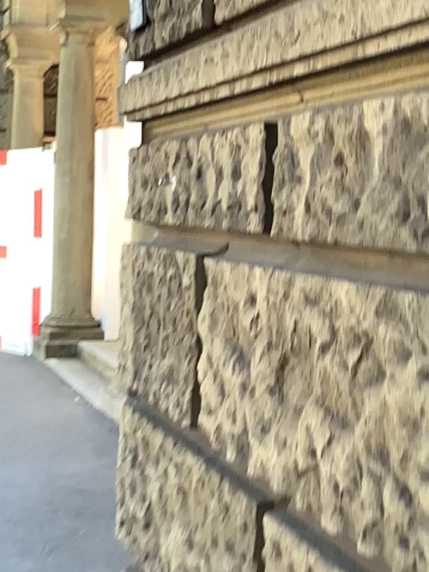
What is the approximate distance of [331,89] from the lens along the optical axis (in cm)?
192

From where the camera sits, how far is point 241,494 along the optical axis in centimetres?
224

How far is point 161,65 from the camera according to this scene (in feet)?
9.02

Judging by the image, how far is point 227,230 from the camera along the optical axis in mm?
2338

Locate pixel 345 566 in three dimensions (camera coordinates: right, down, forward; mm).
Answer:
(228, 489, 1784)

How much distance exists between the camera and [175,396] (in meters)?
2.69

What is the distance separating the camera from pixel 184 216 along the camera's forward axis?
2590 mm

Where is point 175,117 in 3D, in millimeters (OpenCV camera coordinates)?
(-102, -440, 2618)

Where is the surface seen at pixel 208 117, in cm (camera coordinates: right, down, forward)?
(-1, -41, 242)

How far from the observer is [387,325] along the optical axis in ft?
5.27

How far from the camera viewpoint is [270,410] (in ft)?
6.82

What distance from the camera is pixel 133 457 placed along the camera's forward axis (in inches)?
125
